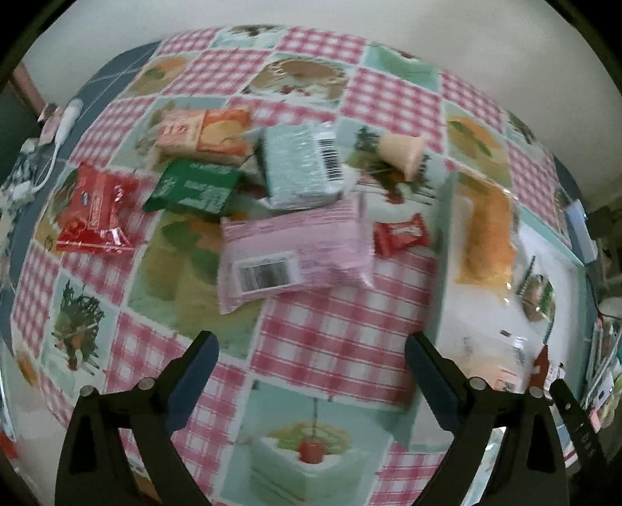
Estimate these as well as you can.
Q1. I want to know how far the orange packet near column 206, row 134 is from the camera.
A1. 6.4 inches

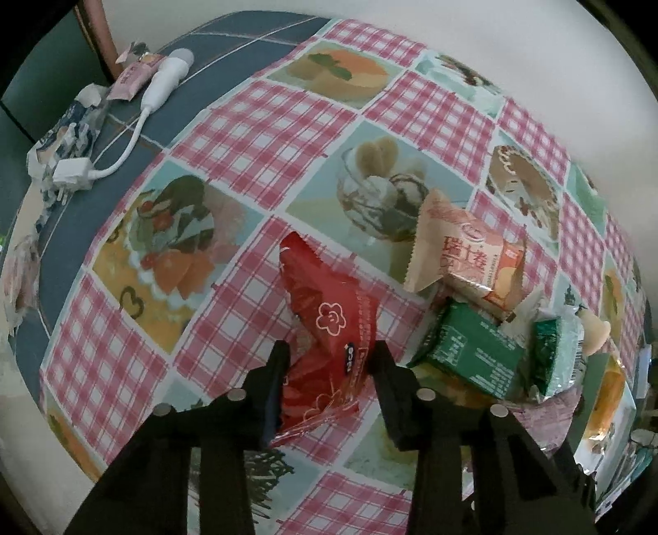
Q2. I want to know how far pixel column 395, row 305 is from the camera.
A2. 6.3 inches

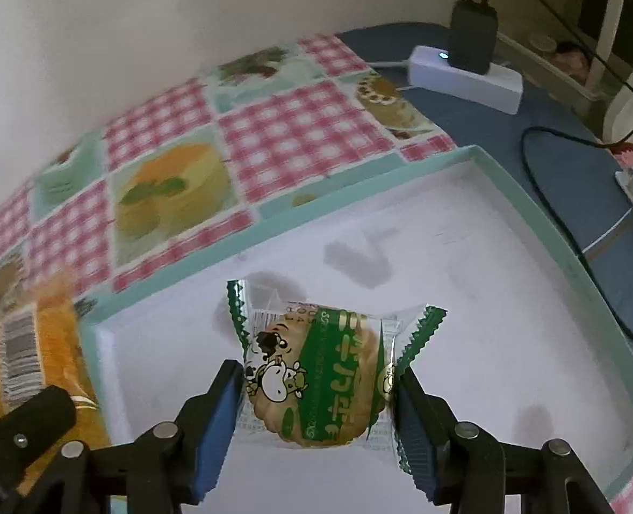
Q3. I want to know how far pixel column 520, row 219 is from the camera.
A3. 7.3 inches

